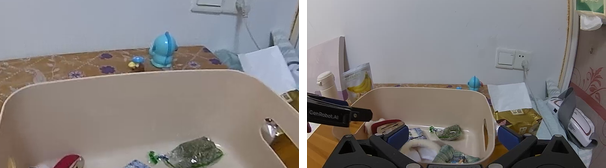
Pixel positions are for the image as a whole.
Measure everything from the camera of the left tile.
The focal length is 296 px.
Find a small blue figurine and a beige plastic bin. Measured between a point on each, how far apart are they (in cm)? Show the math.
Small blue figurine: pixel (163, 50), depth ≈ 54.0 cm
Beige plastic bin: pixel (113, 101), depth ≈ 31.5 cm
Difference in the image plane ≈ 13.6 cm
Depth difference = 54.0 − 31.5 = 22.5 cm
Straight-line distance = √(difference in the image plane² + depth difference²) = √(13.6² + 22.5²) = 26.3 cm
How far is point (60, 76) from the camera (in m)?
0.516
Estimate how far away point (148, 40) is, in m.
0.631
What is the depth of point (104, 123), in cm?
32.8
